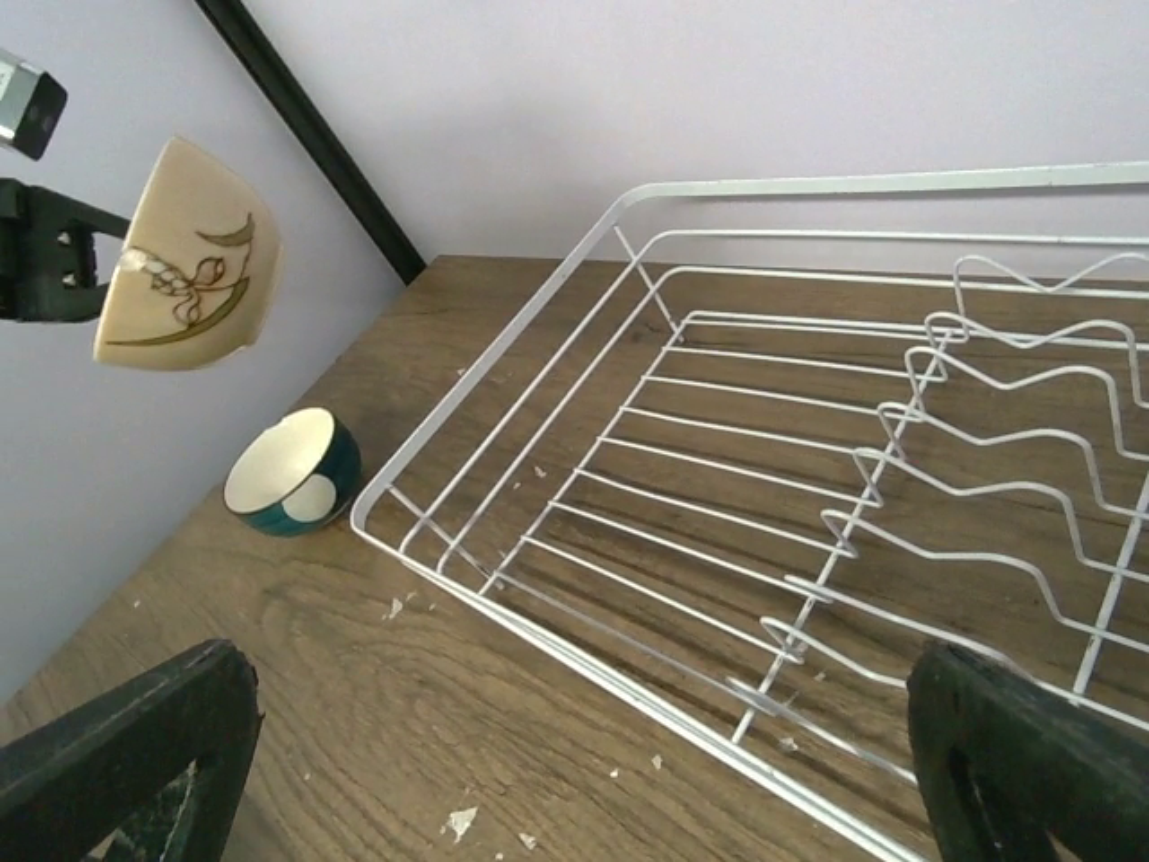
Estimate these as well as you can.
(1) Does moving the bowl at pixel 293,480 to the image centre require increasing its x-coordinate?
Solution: Yes
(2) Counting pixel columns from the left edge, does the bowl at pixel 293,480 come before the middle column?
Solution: Yes
